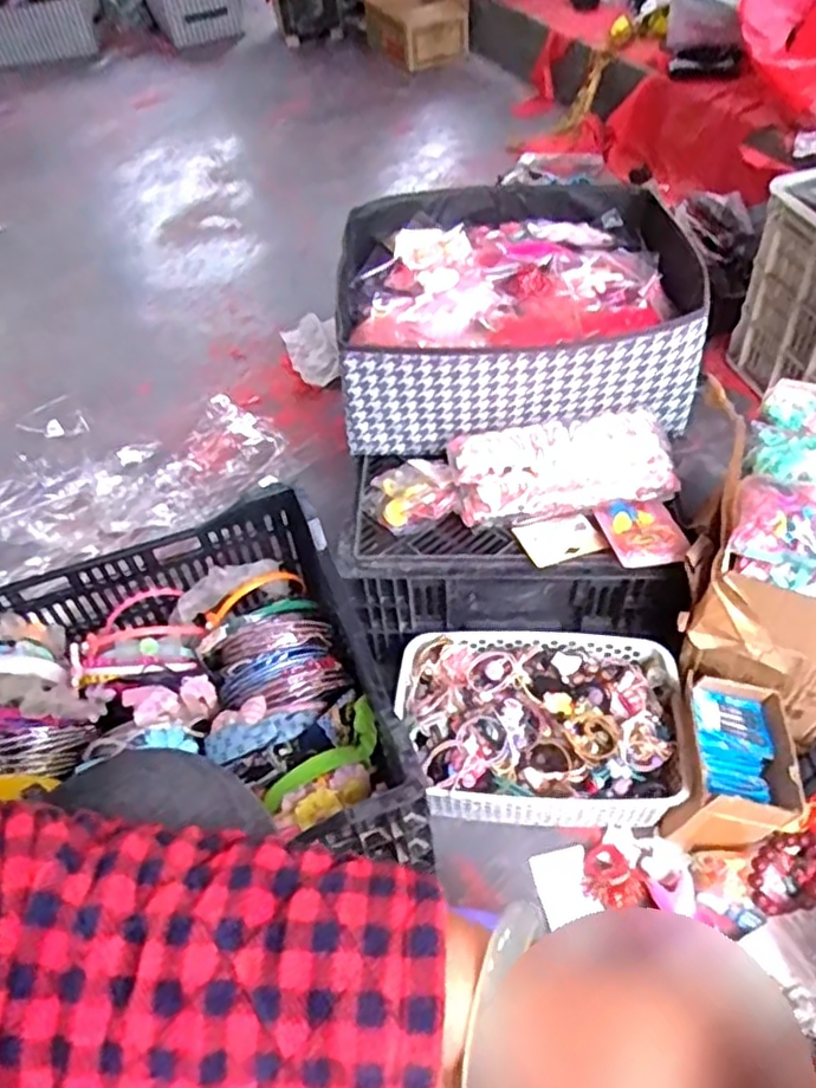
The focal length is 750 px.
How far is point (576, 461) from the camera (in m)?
0.79
